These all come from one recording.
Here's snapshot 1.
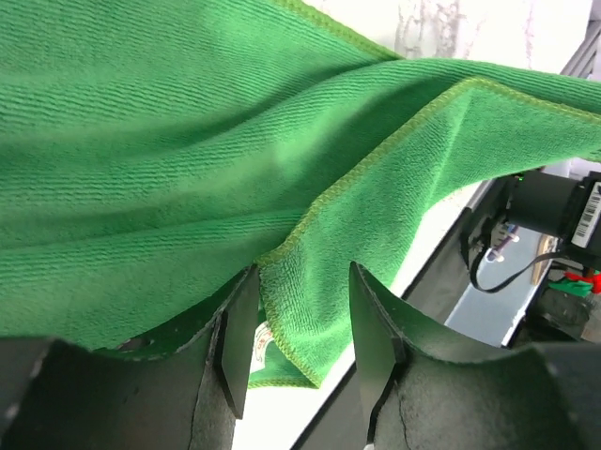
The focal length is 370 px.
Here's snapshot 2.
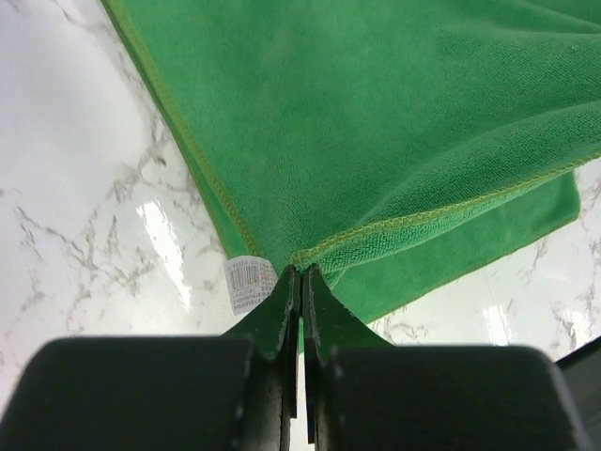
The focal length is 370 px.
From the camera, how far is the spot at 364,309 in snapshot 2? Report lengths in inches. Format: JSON {"result_in": 11.0}
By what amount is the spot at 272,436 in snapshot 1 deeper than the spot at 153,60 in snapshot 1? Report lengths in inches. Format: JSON {"result_in": 4.9}
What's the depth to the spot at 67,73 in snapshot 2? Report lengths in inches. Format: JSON {"result_in": 8.5}
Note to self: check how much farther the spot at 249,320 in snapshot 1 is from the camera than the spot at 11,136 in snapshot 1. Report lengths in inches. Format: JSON {"result_in": 1.2}
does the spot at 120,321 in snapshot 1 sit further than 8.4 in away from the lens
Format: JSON {"result": false}
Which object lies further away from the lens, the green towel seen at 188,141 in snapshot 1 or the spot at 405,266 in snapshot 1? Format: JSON {"result": "spot at 405,266 in snapshot 1"}
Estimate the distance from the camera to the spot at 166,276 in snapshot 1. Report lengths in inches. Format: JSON {"result_in": 5.2}
